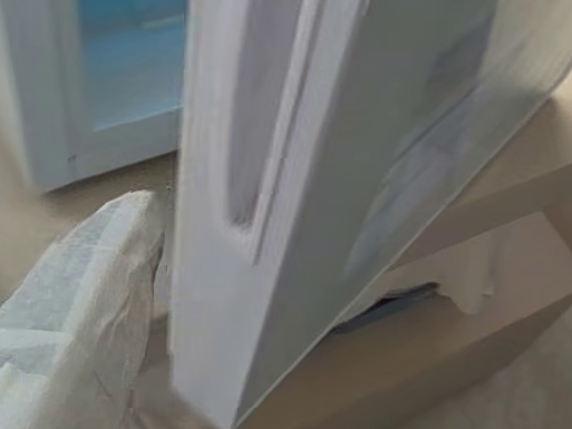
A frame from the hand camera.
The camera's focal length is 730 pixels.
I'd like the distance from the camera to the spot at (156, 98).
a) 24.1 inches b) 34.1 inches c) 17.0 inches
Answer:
c
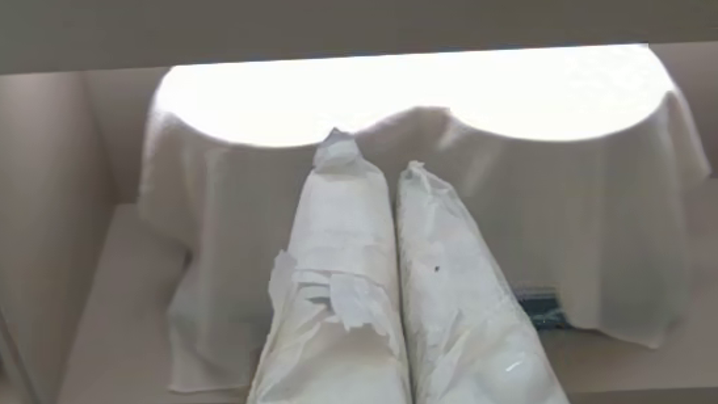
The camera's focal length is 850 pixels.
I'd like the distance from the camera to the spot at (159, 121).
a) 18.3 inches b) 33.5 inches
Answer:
b
